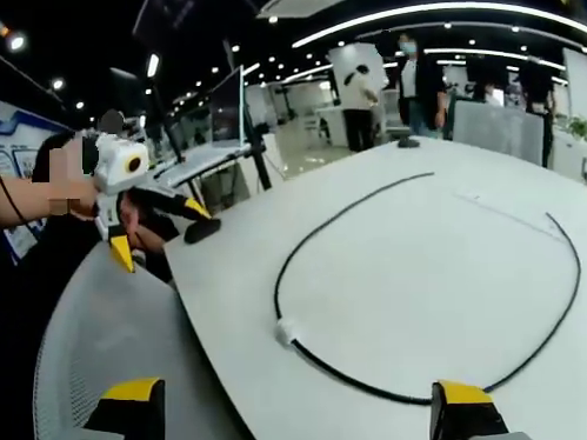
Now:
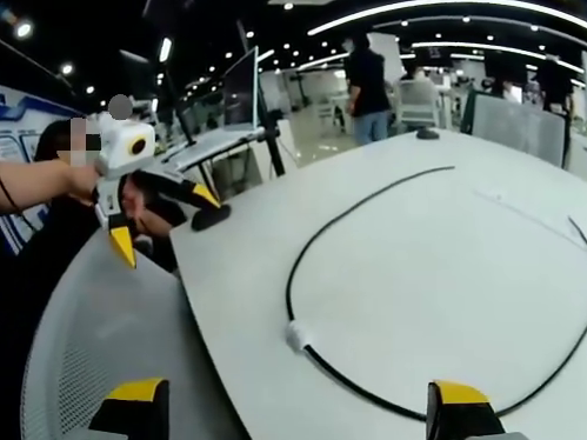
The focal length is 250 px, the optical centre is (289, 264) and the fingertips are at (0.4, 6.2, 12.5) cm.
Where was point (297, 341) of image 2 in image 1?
[285, 336]
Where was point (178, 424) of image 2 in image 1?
[175, 423]
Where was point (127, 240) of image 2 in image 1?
[126, 248]
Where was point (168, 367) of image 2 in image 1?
[168, 370]
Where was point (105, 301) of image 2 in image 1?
[107, 309]
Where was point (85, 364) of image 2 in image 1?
[91, 367]
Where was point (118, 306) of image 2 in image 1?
[119, 314]
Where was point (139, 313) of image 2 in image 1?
[139, 320]
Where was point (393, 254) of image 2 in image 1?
[376, 256]
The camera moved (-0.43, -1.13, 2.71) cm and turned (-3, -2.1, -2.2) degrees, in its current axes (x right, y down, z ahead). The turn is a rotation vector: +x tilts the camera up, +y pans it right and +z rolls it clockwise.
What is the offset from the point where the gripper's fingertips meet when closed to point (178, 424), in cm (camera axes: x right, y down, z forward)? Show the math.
Same point in image 1: (175, 423)
Lens distortion: too large to triangulate
Depth by eye ≈ 19.1 cm
Right of the camera ≈ -10.9 cm
Down from the camera ≈ 15.7 cm
Offset = (right, down, depth) - fingertips = (-10.9, 15.7, 19.1) - (0.4, 6.2, 12.5) = (-11.3, 9.5, 6.6) cm
Is that point where the fingertips would close? no
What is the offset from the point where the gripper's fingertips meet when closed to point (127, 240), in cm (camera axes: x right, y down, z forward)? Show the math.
Same point in image 1: (126, 248)
Lens distortion: too large to triangulate
Depth by eye ≈ 24.6 cm
Right of the camera ≈ -18.8 cm
Down from the camera ≈ -2.8 cm
Offset = (right, down, depth) - fingertips = (-18.8, -2.8, 24.6) - (0.4, 6.2, 12.5) = (-19.2, -9.0, 12.1) cm
Is that point where the fingertips would close? no
